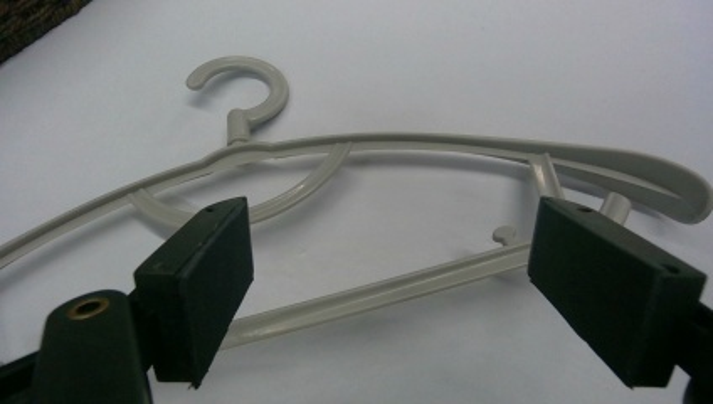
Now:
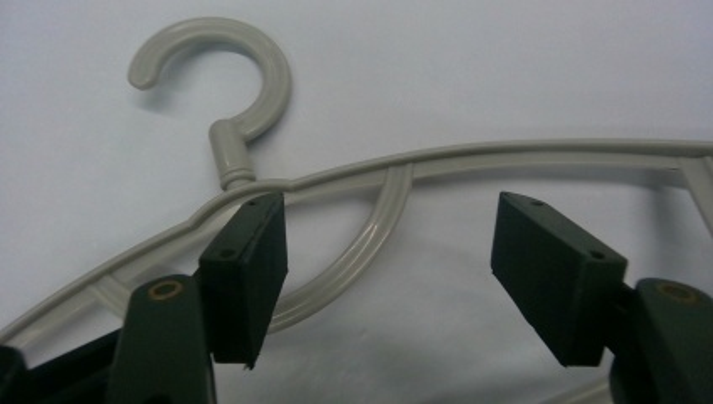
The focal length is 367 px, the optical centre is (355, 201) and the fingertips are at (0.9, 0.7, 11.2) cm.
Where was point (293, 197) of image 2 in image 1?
[271, 156]
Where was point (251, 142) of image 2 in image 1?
[254, 129]
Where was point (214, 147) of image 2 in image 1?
[228, 124]
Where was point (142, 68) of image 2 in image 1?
[196, 77]
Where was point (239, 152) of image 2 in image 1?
[243, 128]
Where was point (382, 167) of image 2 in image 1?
[331, 142]
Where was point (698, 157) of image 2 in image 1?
[541, 153]
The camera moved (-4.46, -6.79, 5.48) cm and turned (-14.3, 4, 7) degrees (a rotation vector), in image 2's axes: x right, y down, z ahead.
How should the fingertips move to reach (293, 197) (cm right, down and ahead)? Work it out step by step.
Match in image 1: (271, 156)
Lens distortion: small
Corrected for the turn = (271, 156) rotated by (14.3, -4, -7) degrees = (226, 70)
Shift in y = 70 - 197 = -127 px
Pixels from centre = 70 - 201 = -131 px
Depth = (focal length * move down - pixels from centre * move ahead) / shift = (367 * (-6.79) - (-131) * 5.48) / (-127) = (-2491.93 - (-717.88)) / (-127) = -1774.05 / (-127) = 14.0 cm
Right of the camera = (x - centre x) * depth / focal length = (293 - 355) * 14.0 / 367 = -2.4 cm
Down from the camera = (y - centre y) * depth / focal length = (197 - 201) * 14.0 / 367 = -0.2 cm
From the fingertips = (right, down, depth) - fingertips = (-2.4, -0.2, 14.0) - (0.9, 0.7, 11.2) = (-3.3, -0.9, 2.8) cm
Between the fingers? no
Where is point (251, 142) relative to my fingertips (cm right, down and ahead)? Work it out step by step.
Match in image 1: (254, 129)
Lens distortion: small
Corrected for the turn = (254, 129) rotated by (14.3, -4, -7) degrees = (201, 40)
Shift in y = 40 - 142 = -102 px
Pixels from centre = 40 - 201 = -161 px
Depth = (focal length * move down - pixels from centre * move ahead) / shift = (367 * (-6.79) - (-161) * 5.48) / (-102) = (-2491.93 - (-882.28)) / (-102) = -1609.65 / (-102) = 15.8 cm
Right of the camera = (x - centre x) * depth / focal length = (251 - 355) * 15.8 / 367 = -4.5 cm
Down from the camera = (y - centre y) * depth / focal length = (142 - 201) * 15.8 / 367 = -2.5 cm
From the fingertips = (right, down, depth) - fingertips = (-4.5, -2.5, 15.8) - (0.9, 0.7, 11.2) = (-5.4, -3.2, 4.6) cm
Between the fingers? no
